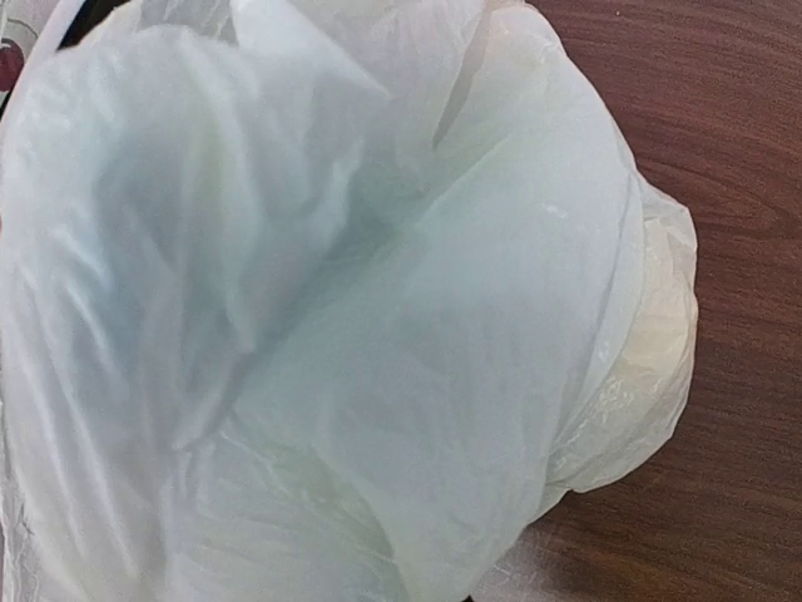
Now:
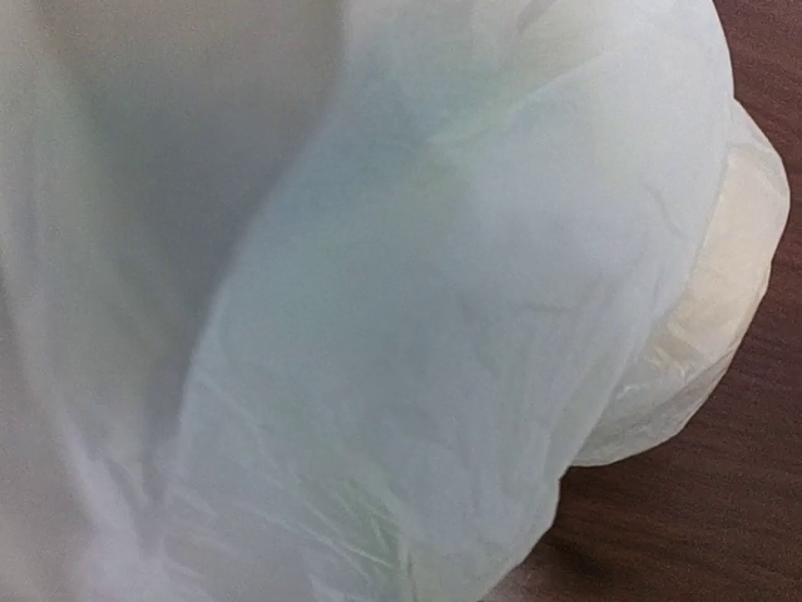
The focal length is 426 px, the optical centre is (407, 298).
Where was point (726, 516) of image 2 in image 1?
[699, 526]
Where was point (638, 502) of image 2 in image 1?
[622, 514]
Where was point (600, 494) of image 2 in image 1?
[591, 508]
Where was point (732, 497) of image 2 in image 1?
[703, 510]
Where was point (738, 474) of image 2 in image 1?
[708, 492]
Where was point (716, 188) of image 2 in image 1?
[683, 259]
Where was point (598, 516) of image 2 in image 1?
[589, 526]
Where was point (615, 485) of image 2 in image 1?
[603, 501]
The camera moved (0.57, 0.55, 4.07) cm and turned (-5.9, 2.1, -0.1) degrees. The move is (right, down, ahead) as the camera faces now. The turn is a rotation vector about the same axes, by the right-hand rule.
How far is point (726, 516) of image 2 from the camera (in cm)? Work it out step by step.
Match in image 1: (699, 526)
Lens distortion: too large to triangulate
Depth by eye ~ 11.2 cm
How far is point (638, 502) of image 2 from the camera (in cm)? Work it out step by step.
Match in image 1: (622, 514)
Lens distortion: too large to triangulate
Depth by eye ~ 12.3 cm
